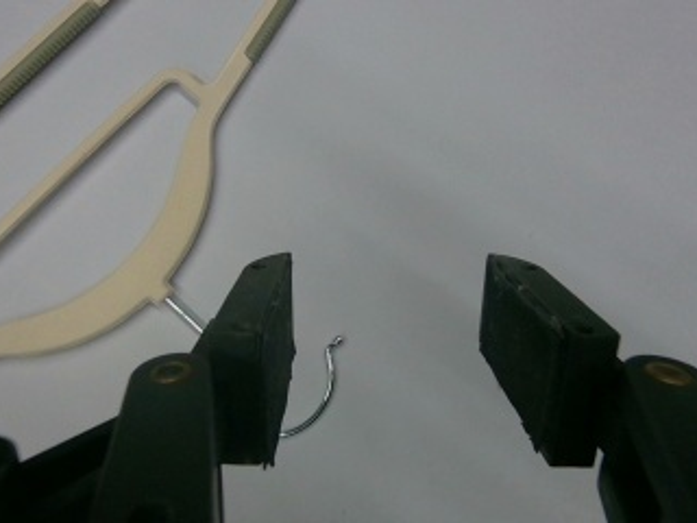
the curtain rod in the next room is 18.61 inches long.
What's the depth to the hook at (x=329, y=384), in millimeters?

182 mm.

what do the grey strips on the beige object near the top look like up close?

they're covered in fine ridges running across them.

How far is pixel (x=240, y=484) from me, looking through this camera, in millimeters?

175 mm.

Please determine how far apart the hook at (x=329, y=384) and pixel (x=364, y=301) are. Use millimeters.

35 mm.

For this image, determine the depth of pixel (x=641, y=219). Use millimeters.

194 mm.

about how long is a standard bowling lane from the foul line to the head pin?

60 feet

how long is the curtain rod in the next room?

18.61 inches

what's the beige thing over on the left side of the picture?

it looks like a clothes hanger.

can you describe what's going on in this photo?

a beige clothes hanger with a silver metal hook is lying on a plain, pale grey surface. two dark gripper fingers reach in from the bottom, spread apart, and the left one covers part of the hook.

